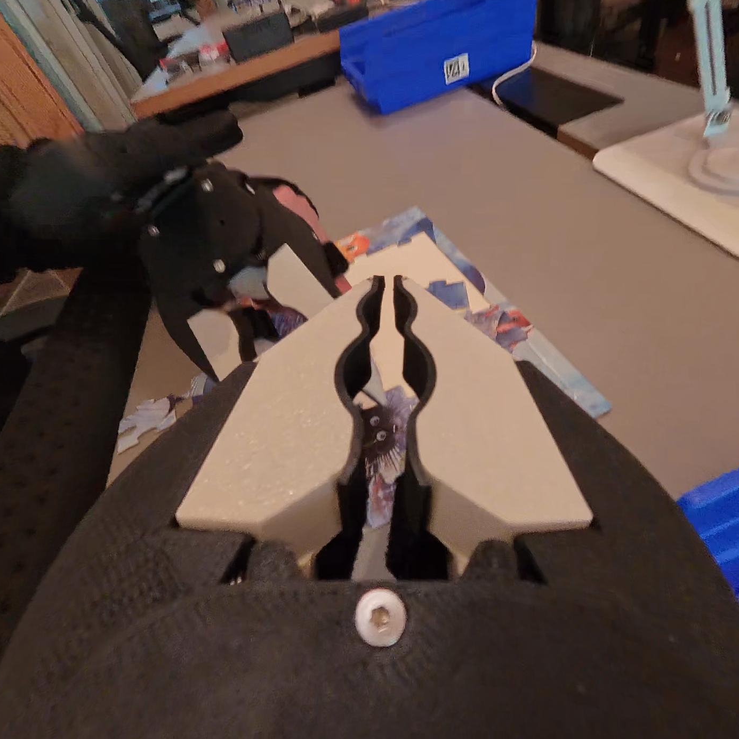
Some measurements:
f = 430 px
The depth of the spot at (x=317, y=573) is 24.8 centimeters.
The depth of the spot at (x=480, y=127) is 54.4 centimeters.
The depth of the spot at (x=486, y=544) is 6.3 centimeters.
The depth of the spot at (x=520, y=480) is 7.1 centimeters.
